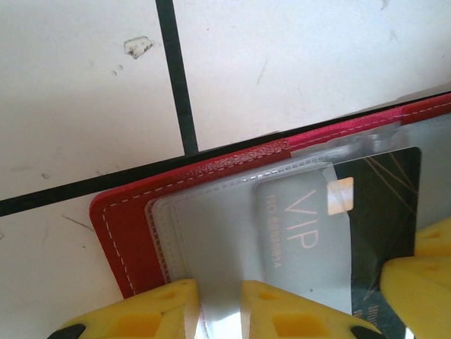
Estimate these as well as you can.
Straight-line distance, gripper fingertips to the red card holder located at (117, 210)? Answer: approximately 41 mm
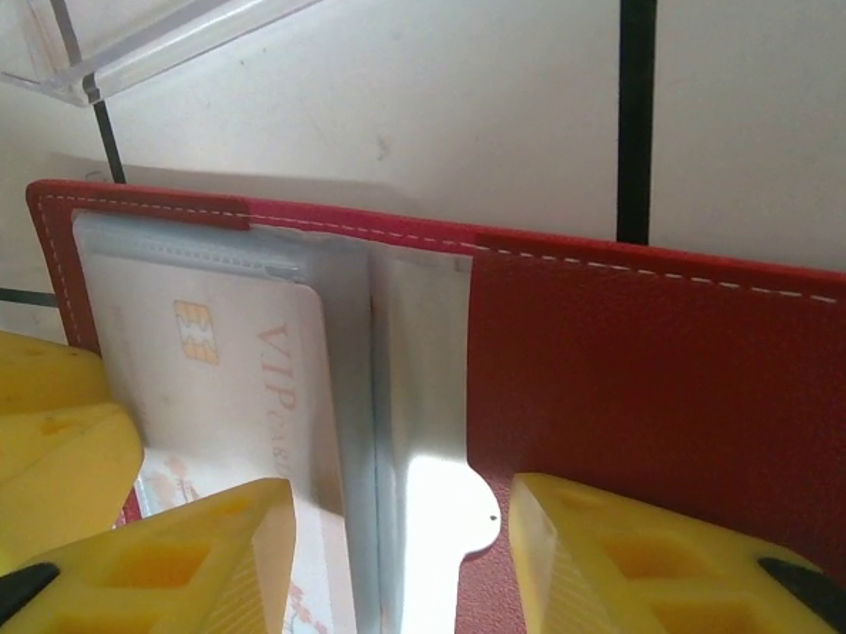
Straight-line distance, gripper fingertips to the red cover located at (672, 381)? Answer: approximately 47 mm
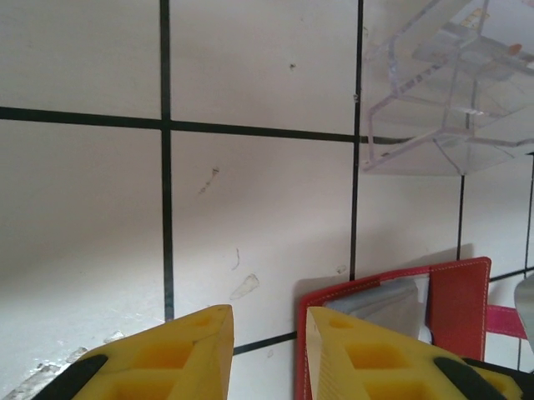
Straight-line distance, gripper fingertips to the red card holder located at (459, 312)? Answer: approximately 188 mm
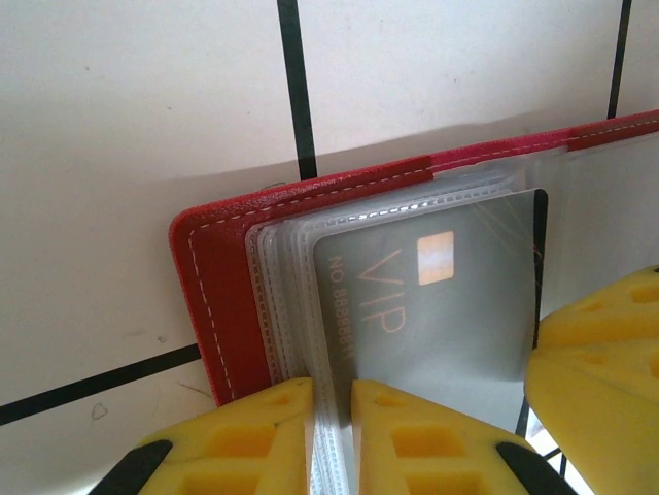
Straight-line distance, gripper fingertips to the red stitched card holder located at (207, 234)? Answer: approximately 48 mm
